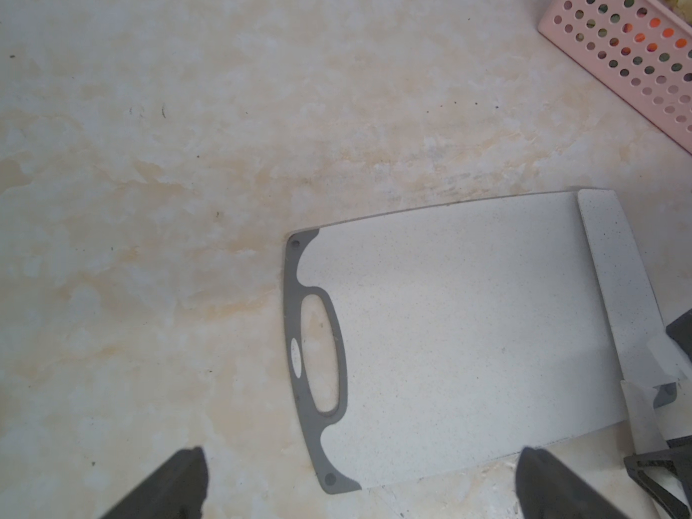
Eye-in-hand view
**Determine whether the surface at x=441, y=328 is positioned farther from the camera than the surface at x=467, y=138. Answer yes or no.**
No

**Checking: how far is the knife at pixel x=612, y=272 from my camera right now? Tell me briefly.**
About 12.3 inches from the camera.

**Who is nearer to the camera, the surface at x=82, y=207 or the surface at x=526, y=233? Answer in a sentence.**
The surface at x=82, y=207 is nearer.

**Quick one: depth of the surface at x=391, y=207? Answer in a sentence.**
The camera is 12.0 inches from the surface at x=391, y=207.

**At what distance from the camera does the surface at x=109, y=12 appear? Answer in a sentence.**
Its depth is about 12.4 inches.

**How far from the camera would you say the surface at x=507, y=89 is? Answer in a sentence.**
That's 13.9 inches.

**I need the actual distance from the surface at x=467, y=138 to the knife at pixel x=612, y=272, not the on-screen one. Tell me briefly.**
Straight line: 7.1 inches.

